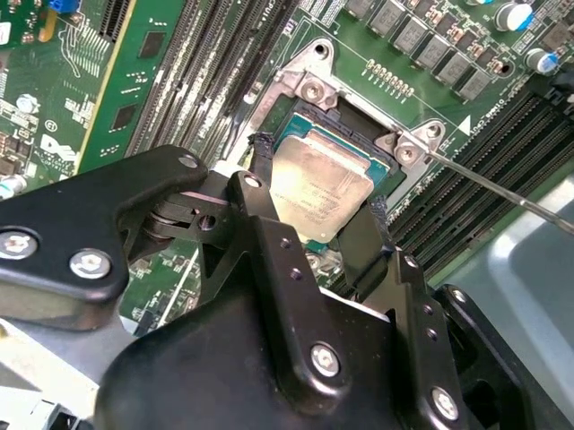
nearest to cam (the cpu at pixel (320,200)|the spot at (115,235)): The spot at (115,235).
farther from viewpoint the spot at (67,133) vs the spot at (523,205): The spot at (67,133).
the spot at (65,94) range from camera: 146 mm.
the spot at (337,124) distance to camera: 143 mm.
